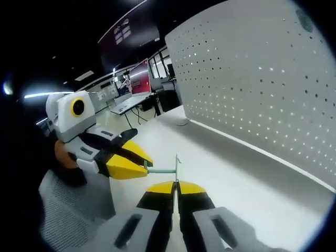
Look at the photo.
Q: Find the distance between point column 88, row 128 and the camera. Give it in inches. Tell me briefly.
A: 5.9 inches or so.
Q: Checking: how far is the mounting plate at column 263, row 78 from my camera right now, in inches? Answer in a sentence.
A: The depth is 5.8 inches.
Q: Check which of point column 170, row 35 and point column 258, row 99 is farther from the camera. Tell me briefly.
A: Point column 170, row 35, by depth.
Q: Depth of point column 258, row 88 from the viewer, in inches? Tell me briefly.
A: Looks like 6.7 inches.
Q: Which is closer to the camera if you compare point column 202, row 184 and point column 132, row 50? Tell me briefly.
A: Point column 202, row 184, I think.
